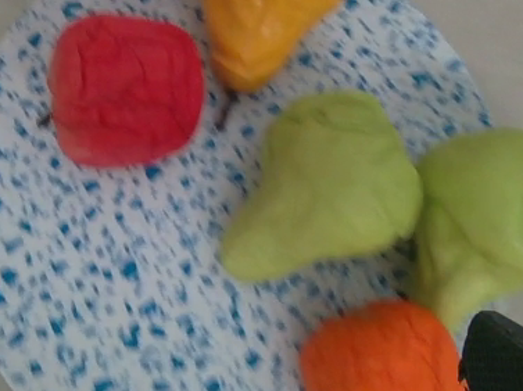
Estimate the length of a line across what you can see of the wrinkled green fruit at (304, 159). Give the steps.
Physical span ≈ 6.0 cm
Edges: (290, 105), (330, 258)
Apparent span = √((330 − 290)² + (258 − 105)²) = 158 px
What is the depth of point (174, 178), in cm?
23.8
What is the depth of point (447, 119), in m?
0.27
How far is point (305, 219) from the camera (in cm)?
19.2
